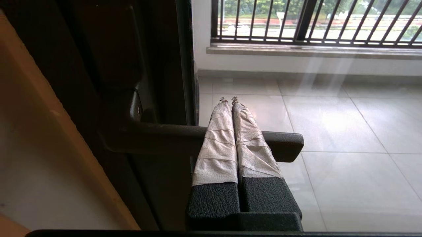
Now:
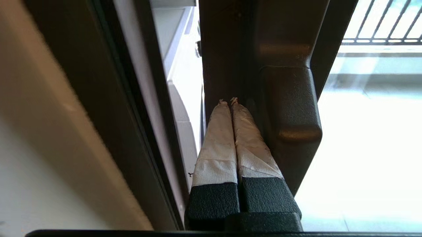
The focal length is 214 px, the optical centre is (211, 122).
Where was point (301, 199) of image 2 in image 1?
hidden
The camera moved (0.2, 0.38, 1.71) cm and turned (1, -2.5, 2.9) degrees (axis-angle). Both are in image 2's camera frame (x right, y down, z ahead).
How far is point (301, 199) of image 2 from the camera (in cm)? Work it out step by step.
Same point in image 1: hidden, so can't triangulate
Estimated depth ≈ 117.9 cm
